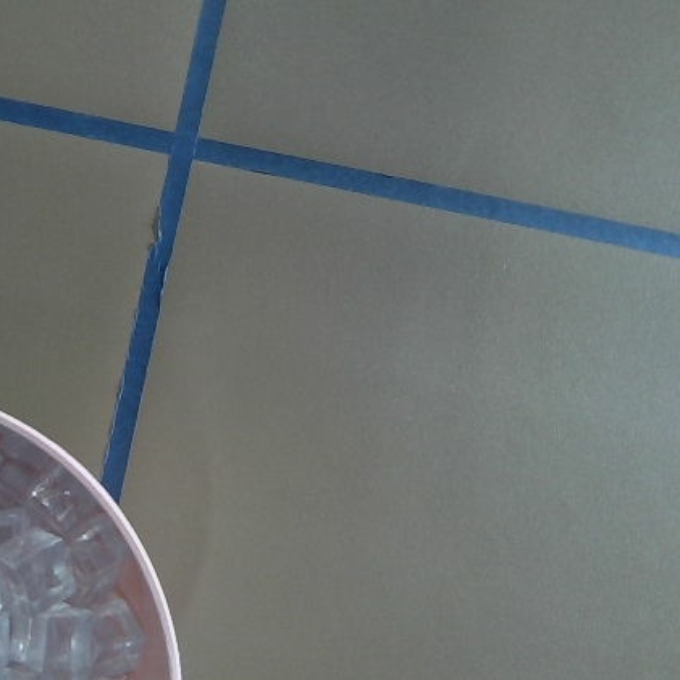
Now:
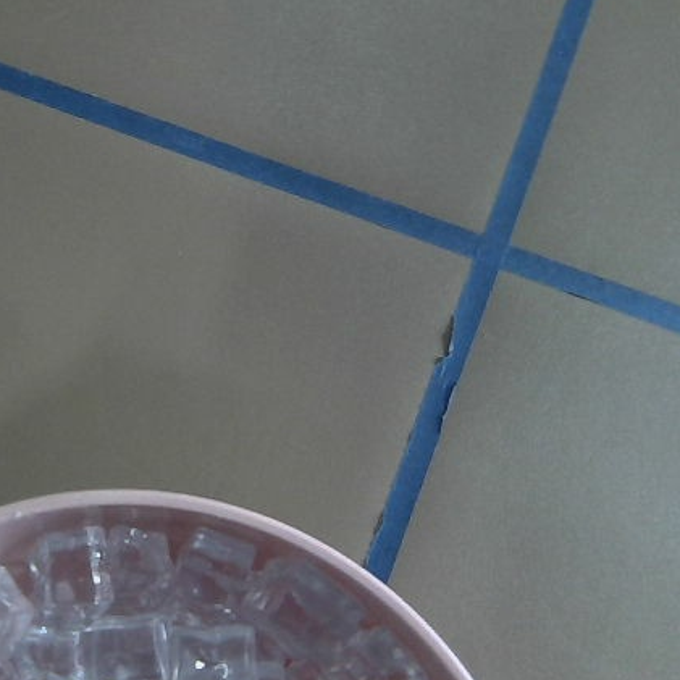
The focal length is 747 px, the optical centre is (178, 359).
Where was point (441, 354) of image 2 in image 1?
[153, 241]
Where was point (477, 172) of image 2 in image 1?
[162, 77]
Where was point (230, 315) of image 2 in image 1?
out of view
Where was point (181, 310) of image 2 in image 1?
out of view
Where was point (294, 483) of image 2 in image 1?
[47, 367]
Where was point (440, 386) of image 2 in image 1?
[155, 268]
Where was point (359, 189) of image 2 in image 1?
[65, 109]
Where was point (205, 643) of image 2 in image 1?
out of view
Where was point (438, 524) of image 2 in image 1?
[168, 381]
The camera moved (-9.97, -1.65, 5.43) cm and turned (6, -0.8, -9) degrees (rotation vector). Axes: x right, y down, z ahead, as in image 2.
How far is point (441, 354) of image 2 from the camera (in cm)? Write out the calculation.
Match in image 1: (153, 241)
Lens distortion: small
Without the rotation = (153, 241) rotated by (-6, 0.8, 9) degrees = (176, 318)
Disparity in x = 176 - 441 = -265 px
Pixels from centre = 176 - 178 = -2 px
Depth = (focal length · move right - pixels from centre · move ahead) / disparity = (747 · (-9.97) - (-2) · 5.43) / (-265) = (-7447.59 - (-10.86)) / (-265) = -7436.73 / (-265) = 28.1 cm
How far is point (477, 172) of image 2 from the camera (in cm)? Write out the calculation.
Match in image 1: (162, 77)
Lens distortion: small
Without the rotation = (162, 77) rotated by (-6, 0.8, 9) degrees = (210, 165)
Disparity in x = 210 - 477 = -267 px
Pixels from centre = 210 - 178 = 32 px
Depth = (focal length · move right - pixels from centre · move ahead) / disparity = (747 · (-9.97) - 32 · 5.43) / (-267) = (-7447.59 - 173.76) / (-267) = -7621.35 / (-267) = 28.5 cm
